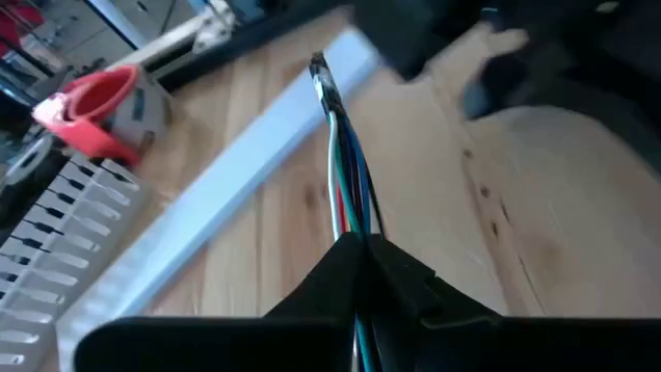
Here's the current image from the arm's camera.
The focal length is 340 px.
the surface at [163, 73] z-depth - 404 millimetres.
viewer distance to the surface at [234, 246] - 230 millimetres.
the surface at [376, 89] behind the surface at [424, 31] (depth) - 151 millimetres.
the surface at [444, 208] depth - 178 millimetres.
